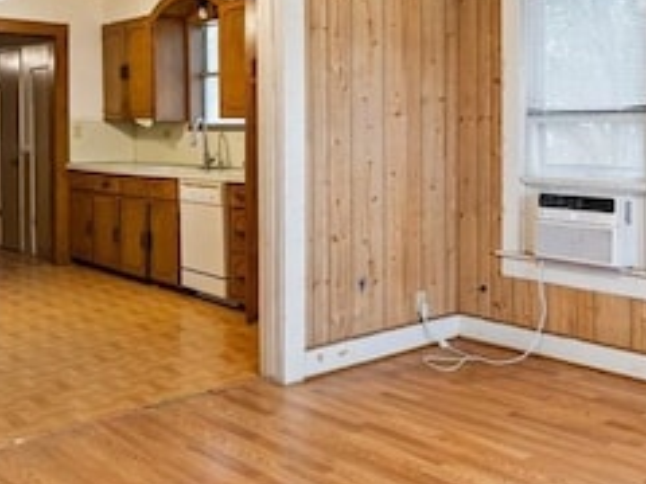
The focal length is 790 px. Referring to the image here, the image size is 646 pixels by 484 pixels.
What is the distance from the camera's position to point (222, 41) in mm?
6219

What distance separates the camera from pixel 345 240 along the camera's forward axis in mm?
4097

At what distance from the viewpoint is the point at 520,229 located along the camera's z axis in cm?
424

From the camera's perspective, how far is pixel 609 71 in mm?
3749

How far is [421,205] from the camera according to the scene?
4404 mm

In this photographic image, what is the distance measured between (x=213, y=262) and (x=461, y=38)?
2334 mm

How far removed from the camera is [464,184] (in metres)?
4.51

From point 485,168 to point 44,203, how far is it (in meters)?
4.95

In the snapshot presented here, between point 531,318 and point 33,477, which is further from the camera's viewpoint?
point 531,318

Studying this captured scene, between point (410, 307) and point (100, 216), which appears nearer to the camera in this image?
point (410, 307)

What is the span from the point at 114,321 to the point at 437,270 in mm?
2103

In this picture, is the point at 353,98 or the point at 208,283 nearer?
the point at 353,98

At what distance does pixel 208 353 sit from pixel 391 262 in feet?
3.61

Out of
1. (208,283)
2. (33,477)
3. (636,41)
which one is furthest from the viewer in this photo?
(208,283)

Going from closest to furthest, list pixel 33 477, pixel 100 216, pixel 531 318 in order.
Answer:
1. pixel 33 477
2. pixel 531 318
3. pixel 100 216

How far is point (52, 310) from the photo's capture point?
5.63 metres

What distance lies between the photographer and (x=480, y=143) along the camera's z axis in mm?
4378

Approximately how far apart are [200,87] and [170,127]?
64 cm

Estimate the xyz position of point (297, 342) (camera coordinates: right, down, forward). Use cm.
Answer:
(-10, 46, 391)

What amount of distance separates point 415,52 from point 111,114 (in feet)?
13.3

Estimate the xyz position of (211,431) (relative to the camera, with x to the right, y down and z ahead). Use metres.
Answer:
(-0.42, 0.73, 3.34)

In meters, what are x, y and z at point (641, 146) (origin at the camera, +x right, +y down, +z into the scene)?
(1.57, -0.47, 3.68)

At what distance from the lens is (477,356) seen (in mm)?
4267
